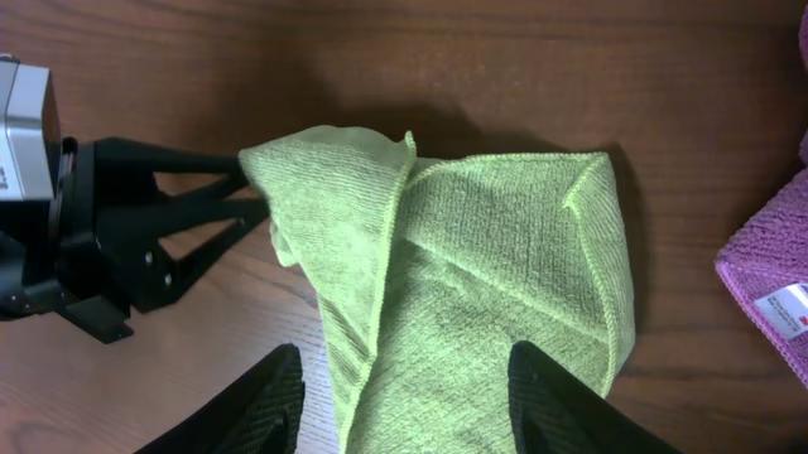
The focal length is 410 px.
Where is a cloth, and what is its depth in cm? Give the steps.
Location: (461, 256)
Edge pixels: (317, 291), (630, 285)
Apparent size = √((630 − 317)² + (291 − 285)²) = 313 px
Actual size ≈ 17.5 cm
Depth = focal length × actual size ÷ apparent size = 410 × 17.5 ÷ 313 = 22.9 cm
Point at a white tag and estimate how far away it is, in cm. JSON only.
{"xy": [784, 304], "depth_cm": 18.4}
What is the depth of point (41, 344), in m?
0.408
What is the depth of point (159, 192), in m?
0.242
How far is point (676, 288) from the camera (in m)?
0.212
